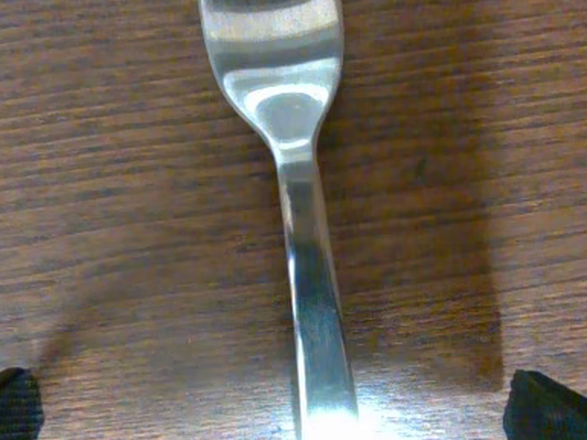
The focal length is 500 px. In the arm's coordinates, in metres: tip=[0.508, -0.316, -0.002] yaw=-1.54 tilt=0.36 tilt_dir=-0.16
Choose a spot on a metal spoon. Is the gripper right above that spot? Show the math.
Metal spoon: at (295, 247)
Spot straight below the gripper: (264, 381)
Offset right in the image ≈ 0.005 m
Offset up in the image ≈ 0.029 m
Image right, in the arm's axes = (cos(yaw), sin(yaw)) = (cos(-1.54), sin(-1.54)) = (0.031, -1.000)
Image up, in the arm's axes = (-sin(yaw), cos(yaw)) = (1.000, 0.031)
Move = offset right × image right + offset up × image up = 0.005 × (0.031, -1.000) + 0.029 × (1.000, 0.031) = (0.029, -0.004) m
Target = tip + move = (0.508, -0.316) + (0.029, -0.004) = (0.537, -0.320) m
Distance to move = √(0.029² + (-0.004)²) = 0.029 m
Lined up (within 0.02 m)? 0.029 ≥ 0.02, so no
